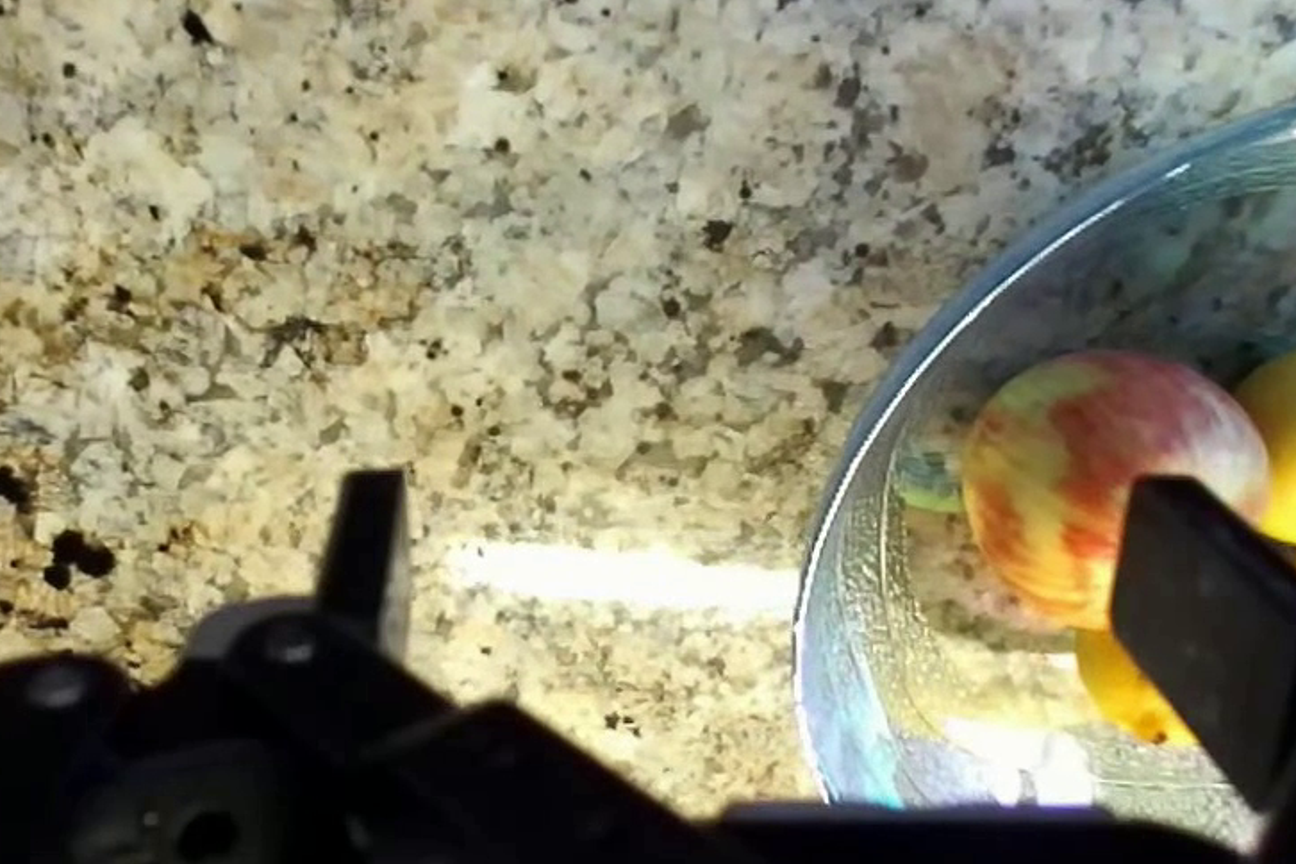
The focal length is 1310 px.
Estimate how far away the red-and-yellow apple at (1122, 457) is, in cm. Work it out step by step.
True size ~ 7.9 cm
Edges: (984, 559), (1218, 388)
Size in pixels = sqrt((1218 - 984)**2 + (559 - 388)**2) = 290 px
Distance from the camera = focal length * true size / size in pixels = 1310 * 7.9 / 290 = 35.7 cm
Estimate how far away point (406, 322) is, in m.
0.428
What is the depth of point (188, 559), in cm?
47.2
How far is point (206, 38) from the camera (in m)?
0.388
